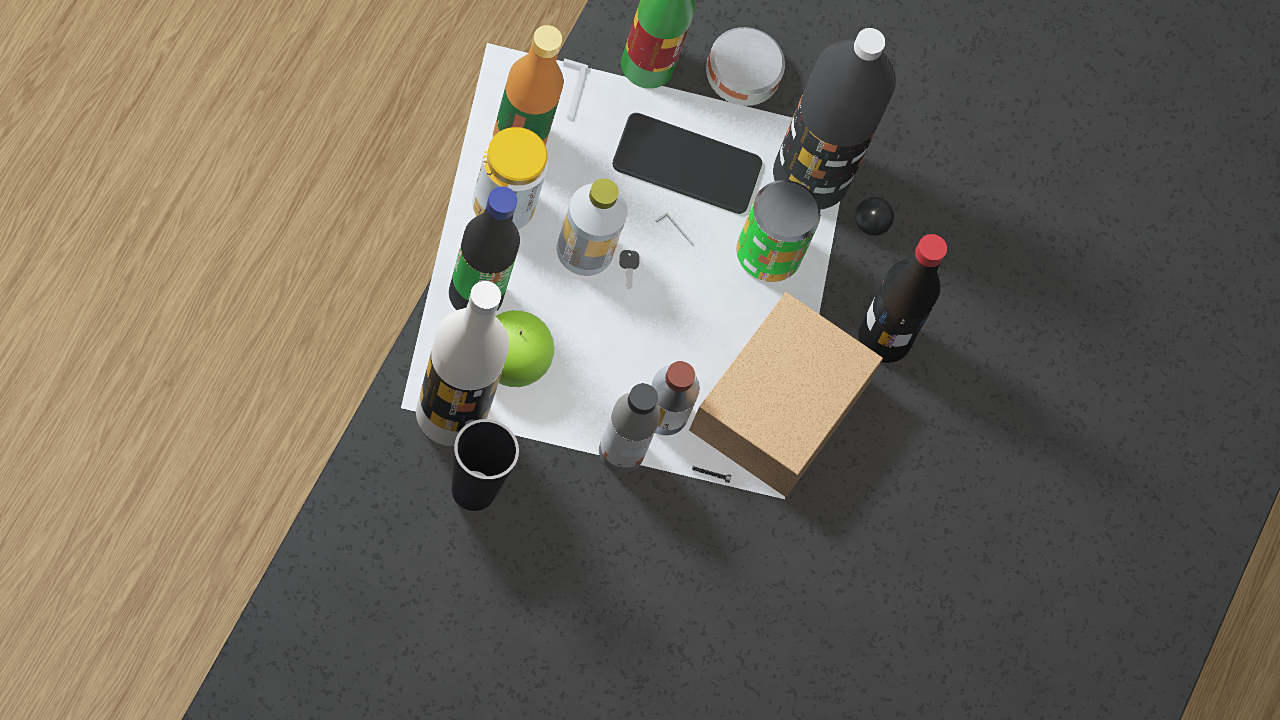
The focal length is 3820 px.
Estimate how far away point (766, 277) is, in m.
4.177
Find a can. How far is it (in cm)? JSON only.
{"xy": [745, 66], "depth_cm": 425.6}
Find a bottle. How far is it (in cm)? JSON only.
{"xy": [630, 429], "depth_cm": 397.3}
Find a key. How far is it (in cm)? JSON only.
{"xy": [629, 264], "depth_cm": 417.0}
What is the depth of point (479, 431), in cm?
396.3
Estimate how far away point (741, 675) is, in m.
4.000
